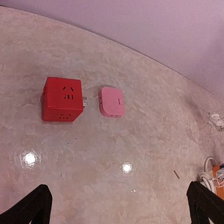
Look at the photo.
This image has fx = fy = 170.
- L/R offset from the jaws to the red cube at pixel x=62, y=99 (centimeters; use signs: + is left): +8.4
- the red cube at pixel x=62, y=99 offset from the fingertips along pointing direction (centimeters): 16.7
